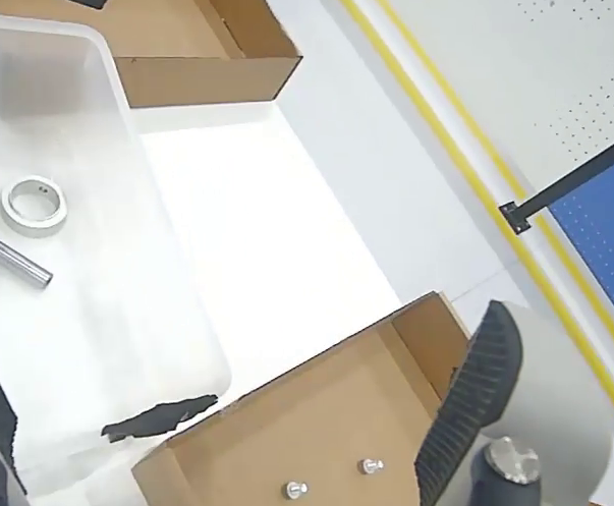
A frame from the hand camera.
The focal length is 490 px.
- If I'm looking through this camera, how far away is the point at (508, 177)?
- about 2.01 metres
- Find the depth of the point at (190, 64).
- about 0.48 metres
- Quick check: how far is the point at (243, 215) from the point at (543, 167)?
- about 1.74 metres
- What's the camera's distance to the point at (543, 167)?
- about 1.94 metres
